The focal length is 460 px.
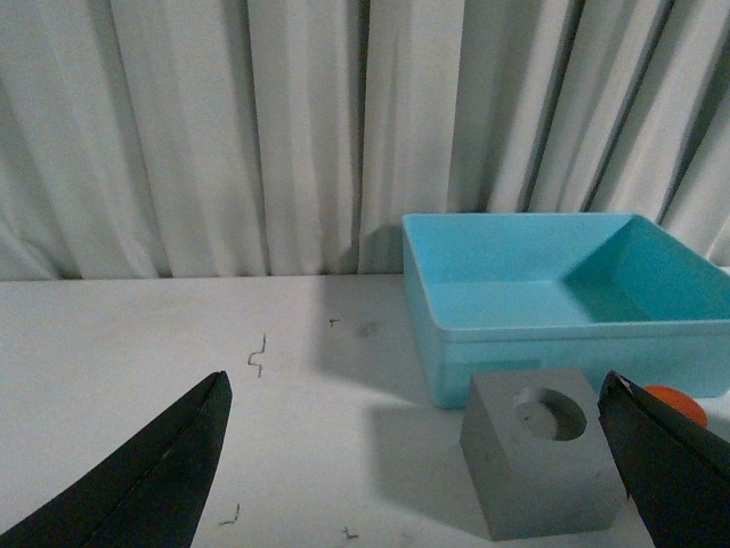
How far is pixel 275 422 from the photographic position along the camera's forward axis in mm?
416

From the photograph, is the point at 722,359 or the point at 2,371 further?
the point at 2,371

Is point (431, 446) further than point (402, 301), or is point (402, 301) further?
point (402, 301)

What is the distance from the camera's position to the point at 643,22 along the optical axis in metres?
0.474

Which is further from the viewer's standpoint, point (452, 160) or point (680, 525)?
point (452, 160)

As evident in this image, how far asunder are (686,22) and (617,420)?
564 mm

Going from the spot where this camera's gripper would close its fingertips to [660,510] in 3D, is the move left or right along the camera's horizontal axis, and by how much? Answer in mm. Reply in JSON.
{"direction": "right", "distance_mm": 45}

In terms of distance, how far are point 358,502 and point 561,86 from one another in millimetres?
494

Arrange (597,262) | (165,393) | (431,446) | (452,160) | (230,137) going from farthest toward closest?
1. (597,262)
2. (452,160)
3. (230,137)
4. (165,393)
5. (431,446)

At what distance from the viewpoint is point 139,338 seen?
0.517 metres

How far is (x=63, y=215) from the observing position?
0.548m

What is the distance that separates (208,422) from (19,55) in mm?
541

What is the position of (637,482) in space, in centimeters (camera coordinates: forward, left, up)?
(8.8, -5.3, -3.9)

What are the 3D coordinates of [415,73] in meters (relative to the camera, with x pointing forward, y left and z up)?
(0.479, -0.054, 0.218)

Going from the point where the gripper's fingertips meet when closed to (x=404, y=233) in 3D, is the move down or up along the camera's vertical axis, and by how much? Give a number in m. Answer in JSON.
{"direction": "up", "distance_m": 0.078}

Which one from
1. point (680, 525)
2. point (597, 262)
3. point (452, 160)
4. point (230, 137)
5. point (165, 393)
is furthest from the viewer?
point (597, 262)

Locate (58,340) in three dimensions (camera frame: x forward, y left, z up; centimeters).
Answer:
(51.3, 34.8, -6.8)

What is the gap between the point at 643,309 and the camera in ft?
1.879

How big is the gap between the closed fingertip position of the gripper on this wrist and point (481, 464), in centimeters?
27.6

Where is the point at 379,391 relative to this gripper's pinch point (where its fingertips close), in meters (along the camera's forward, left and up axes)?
(0.351, -0.005, -0.088)

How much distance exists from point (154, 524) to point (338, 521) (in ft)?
0.988

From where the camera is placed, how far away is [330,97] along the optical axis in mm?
501

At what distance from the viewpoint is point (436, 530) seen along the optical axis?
1.090ft

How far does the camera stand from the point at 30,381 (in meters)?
0.460

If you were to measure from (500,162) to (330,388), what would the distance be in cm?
34.3

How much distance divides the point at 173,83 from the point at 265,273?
26.4 centimetres

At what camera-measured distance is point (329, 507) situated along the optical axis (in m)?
0.347
